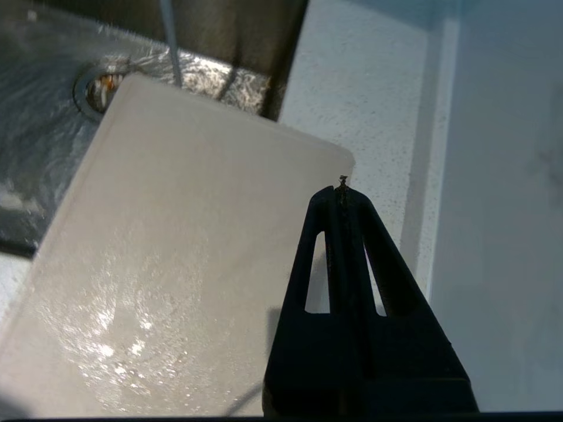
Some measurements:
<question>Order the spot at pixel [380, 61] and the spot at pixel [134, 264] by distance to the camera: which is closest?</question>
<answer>the spot at pixel [134, 264]</answer>
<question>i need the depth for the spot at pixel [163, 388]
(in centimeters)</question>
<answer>32.7 centimeters</answer>
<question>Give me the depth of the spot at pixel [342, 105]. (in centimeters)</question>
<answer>42.6 centimeters</answer>
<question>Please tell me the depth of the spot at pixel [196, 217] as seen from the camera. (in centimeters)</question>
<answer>36.7 centimeters</answer>
